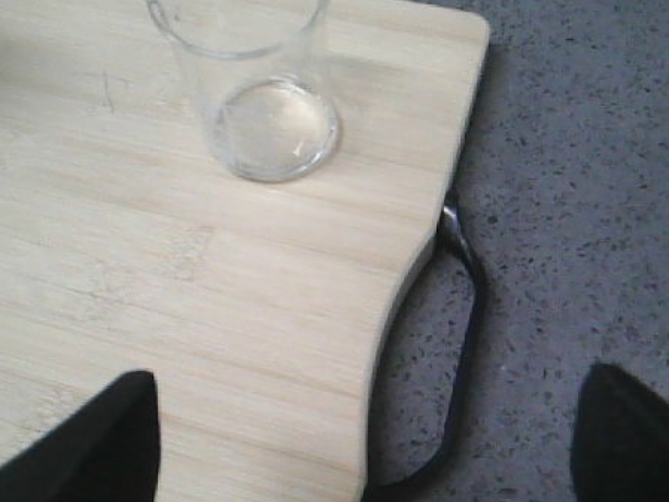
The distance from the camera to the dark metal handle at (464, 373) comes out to 21 centimeters.
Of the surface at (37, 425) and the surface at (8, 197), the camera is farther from the surface at (8, 197).
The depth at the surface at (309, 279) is 22 centimeters.
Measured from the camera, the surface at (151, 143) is 25 centimeters away.
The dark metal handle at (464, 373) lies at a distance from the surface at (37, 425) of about 12 centimeters.
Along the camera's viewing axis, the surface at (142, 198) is 24 centimeters out.
